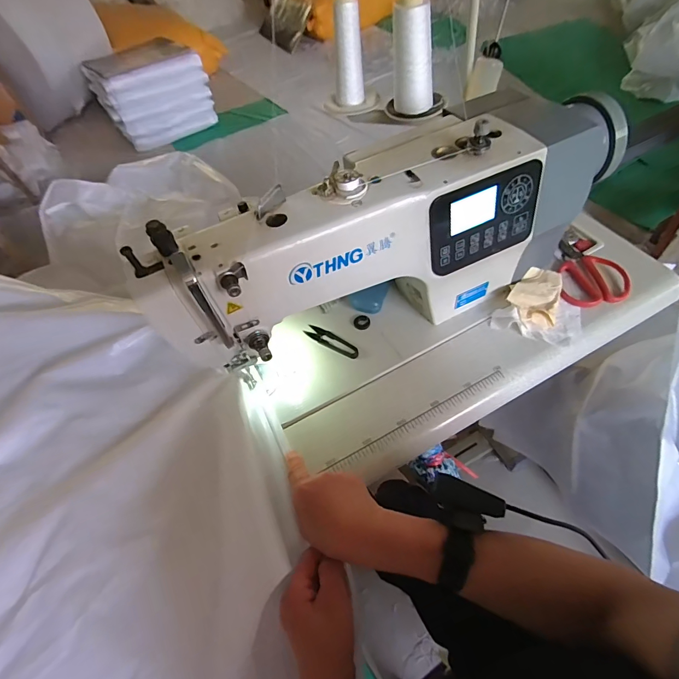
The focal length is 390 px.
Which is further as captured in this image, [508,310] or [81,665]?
[508,310]

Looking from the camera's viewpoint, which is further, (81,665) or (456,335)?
(456,335)

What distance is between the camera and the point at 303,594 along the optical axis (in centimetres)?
36.0

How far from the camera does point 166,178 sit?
180.4cm

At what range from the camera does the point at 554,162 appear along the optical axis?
0.507 m

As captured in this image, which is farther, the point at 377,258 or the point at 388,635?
the point at 388,635

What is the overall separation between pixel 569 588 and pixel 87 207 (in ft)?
5.841

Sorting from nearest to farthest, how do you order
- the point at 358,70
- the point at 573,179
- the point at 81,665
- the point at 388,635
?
the point at 81,665 < the point at 573,179 < the point at 358,70 < the point at 388,635

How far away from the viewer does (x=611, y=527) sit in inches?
27.17

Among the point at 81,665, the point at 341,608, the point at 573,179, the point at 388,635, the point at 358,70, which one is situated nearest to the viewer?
the point at 341,608

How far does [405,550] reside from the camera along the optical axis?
355 millimetres

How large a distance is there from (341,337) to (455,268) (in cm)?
19.7

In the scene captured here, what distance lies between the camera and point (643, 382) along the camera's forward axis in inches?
25.81

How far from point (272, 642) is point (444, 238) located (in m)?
0.458

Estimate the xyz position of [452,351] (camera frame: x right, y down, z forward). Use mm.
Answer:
(166, 18, 552)

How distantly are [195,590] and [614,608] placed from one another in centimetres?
39.4

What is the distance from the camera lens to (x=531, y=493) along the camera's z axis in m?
1.089

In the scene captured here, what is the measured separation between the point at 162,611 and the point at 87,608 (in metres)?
0.072

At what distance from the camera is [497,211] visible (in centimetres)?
45.4

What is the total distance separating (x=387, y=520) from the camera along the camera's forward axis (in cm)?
37.4

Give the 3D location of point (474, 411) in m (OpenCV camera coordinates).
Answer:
(0.182, 0.097, 0.504)

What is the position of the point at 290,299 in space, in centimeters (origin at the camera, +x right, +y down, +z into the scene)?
(-5.1, -4.2, 43.2)

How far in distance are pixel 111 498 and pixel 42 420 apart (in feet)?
0.600
